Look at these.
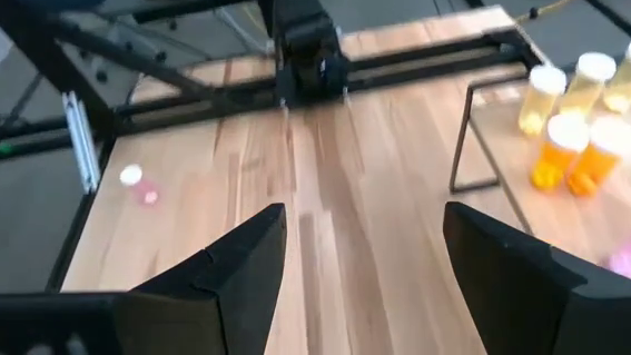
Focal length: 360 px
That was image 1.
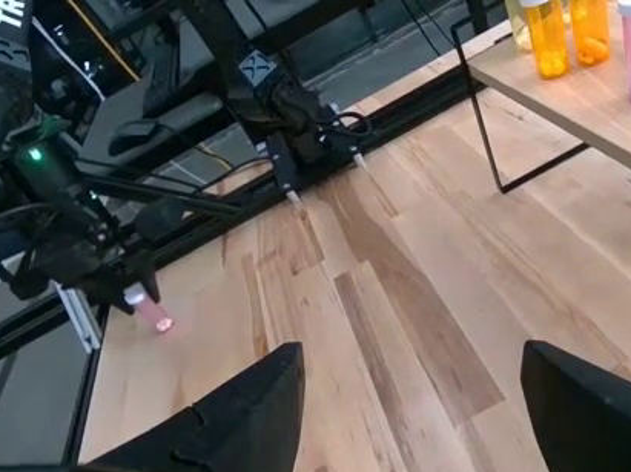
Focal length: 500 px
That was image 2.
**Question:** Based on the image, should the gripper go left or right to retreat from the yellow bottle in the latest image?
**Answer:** left

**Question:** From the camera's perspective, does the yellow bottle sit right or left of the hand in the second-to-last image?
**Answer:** right

